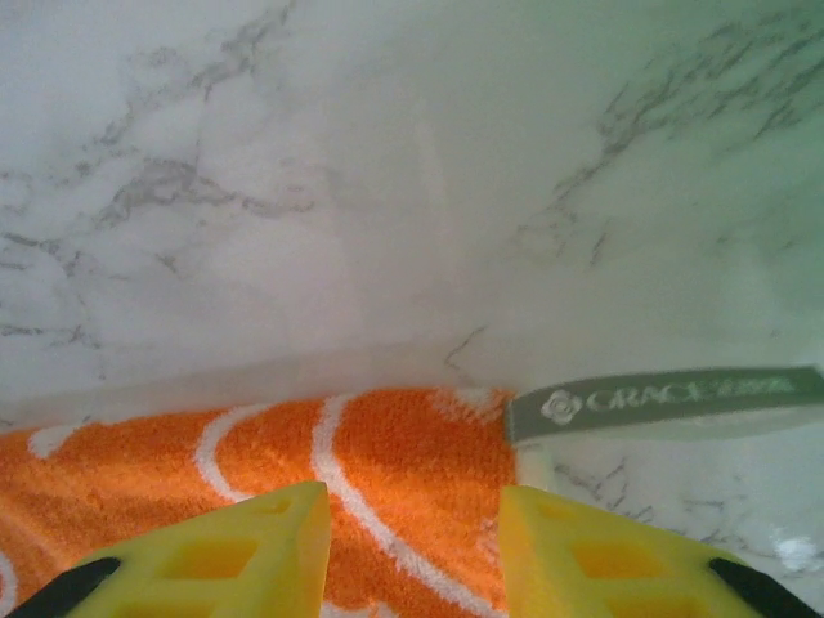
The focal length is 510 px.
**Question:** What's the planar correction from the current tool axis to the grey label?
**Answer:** The offset is 26 millimeters to the right and 7 millimeters up.

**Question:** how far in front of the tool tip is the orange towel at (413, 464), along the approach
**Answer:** I'd say 17 millimeters.

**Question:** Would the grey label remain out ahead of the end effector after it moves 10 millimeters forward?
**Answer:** yes

